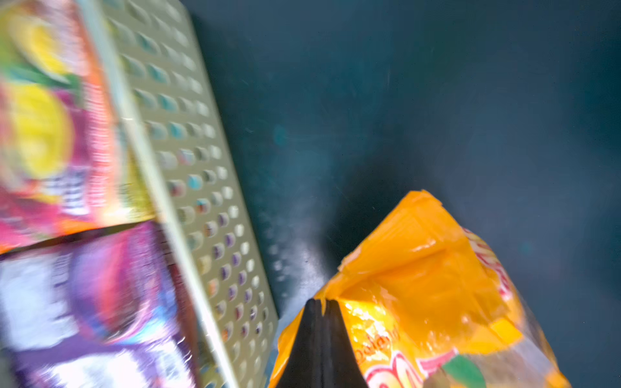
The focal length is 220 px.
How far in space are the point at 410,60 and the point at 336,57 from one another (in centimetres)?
5.3

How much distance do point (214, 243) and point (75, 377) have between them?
153 millimetres

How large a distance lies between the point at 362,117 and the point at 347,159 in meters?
0.032

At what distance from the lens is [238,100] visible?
7.04 inches

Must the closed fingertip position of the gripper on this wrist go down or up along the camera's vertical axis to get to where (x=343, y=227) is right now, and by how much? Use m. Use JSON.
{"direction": "up", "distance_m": 0.021}

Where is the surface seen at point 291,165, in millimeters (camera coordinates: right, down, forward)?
(-22, -19, 185)

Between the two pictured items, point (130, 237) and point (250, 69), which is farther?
point (250, 69)

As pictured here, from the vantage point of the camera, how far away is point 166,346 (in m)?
0.155

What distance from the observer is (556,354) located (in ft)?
0.609

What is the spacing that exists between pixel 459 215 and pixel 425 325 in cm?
10.4

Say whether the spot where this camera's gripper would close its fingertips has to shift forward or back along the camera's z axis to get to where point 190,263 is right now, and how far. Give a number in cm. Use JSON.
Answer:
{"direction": "forward", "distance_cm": 2.3}

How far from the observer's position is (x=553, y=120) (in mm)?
153

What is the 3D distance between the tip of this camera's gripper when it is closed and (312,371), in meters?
0.033

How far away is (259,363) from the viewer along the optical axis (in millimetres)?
164

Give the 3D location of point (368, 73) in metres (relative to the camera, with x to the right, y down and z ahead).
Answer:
(0.039, -0.081, 0.162)

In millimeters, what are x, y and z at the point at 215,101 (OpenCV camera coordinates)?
(-85, -69, 182)

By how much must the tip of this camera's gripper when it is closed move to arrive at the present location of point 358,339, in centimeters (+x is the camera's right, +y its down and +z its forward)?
(1.9, 1.5, 0.8)

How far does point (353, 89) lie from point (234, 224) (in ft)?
0.433

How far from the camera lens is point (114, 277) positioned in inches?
5.78

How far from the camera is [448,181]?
0.170 metres

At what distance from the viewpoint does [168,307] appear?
149 millimetres

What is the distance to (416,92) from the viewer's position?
16.1 cm

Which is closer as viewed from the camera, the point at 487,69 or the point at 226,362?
the point at 226,362

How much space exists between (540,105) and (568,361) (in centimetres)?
20.5
